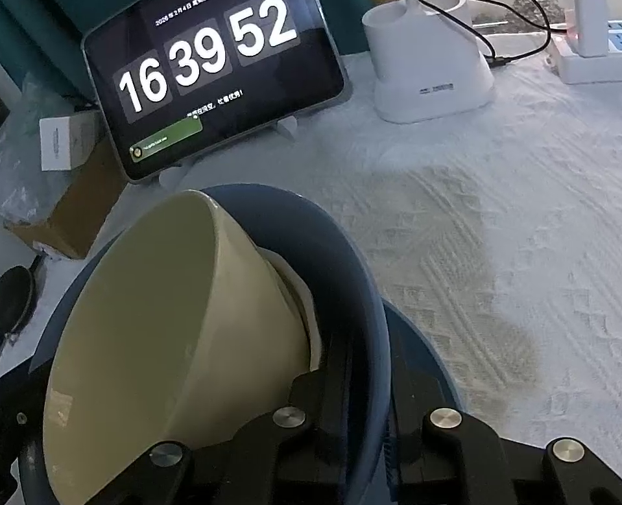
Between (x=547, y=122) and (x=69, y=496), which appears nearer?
(x=69, y=496)

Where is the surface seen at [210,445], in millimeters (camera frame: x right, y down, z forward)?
(-23, 43, 80)

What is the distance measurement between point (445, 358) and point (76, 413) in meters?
0.18

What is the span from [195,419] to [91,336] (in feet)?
0.36

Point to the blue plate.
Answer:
[430, 369]

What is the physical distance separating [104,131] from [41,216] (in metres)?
0.12

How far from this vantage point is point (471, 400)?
0.17 metres

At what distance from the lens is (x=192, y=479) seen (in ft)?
0.23

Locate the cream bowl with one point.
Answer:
(184, 330)

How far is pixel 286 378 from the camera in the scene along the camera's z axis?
107mm

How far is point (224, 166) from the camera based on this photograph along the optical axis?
1.199 feet

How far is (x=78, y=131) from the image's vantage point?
34.1 cm

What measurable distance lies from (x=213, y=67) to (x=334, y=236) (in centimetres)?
29.2

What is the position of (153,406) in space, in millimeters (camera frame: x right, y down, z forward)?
(-71, 68, 157)

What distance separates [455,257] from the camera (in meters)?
0.22

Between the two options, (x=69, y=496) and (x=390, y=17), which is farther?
(x=390, y=17)

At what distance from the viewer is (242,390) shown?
94 millimetres

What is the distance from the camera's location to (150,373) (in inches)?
6.53

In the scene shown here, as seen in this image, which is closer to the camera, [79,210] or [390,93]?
[390,93]

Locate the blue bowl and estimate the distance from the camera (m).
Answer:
[340, 265], 0.123 m
